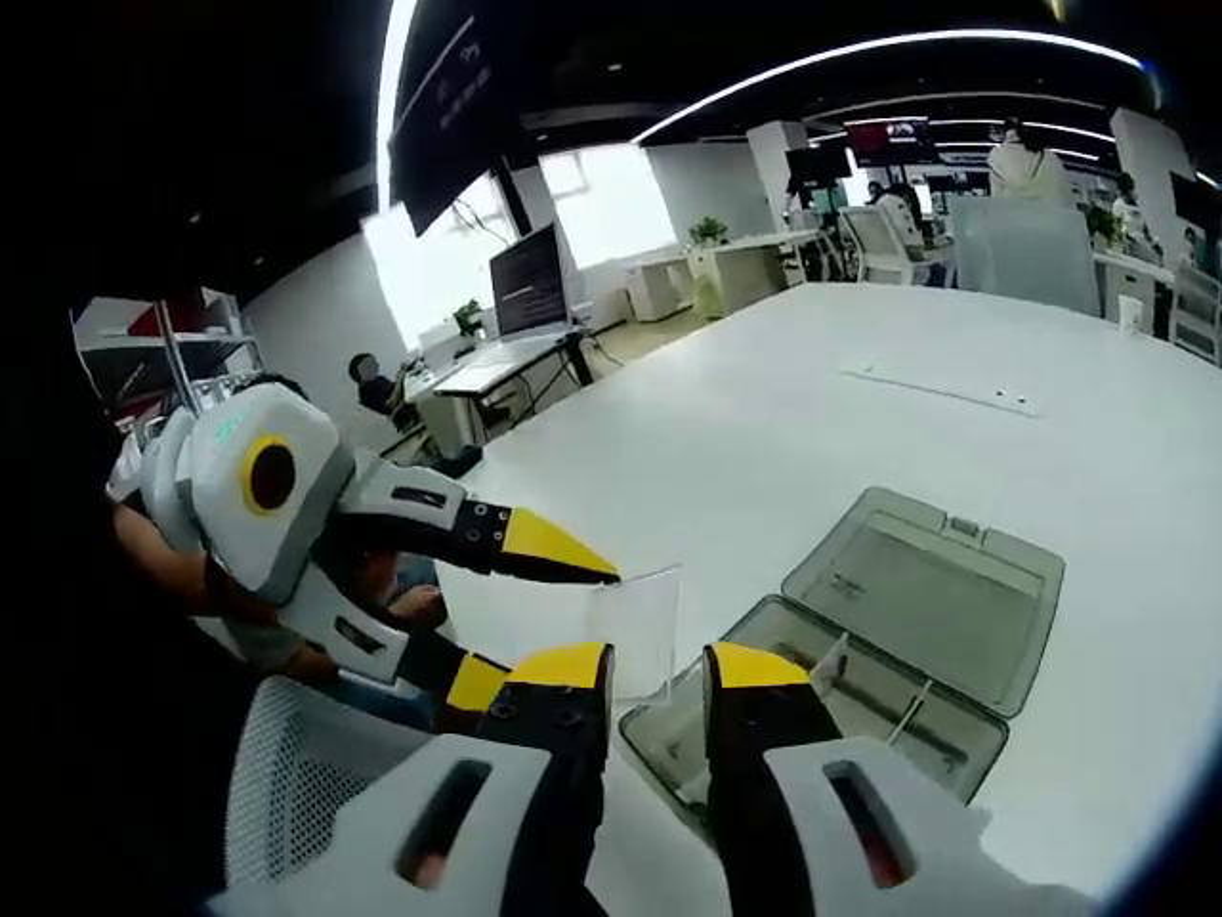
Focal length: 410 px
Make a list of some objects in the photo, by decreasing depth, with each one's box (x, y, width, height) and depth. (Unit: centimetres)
1. white desk: [624, 254, 69, 69]; 438.8 cm
2. green potted plant: [689, 216, 38, 30]; 390.6 cm
3. black computer monitor: [787, 139, 65, 48]; 277.9 cm
4. green potted plant: [453, 300, 30, 38]; 250.9 cm
5. gray office chair: [840, 206, 76, 79]; 177.6 cm
6. black computer monitor: [491, 224, 78, 112]; 83.3 cm
7. white desk: [403, 334, 176, 121]; 76.7 cm
8. gray plastic box: [621, 489, 443, 340]; 16.8 cm

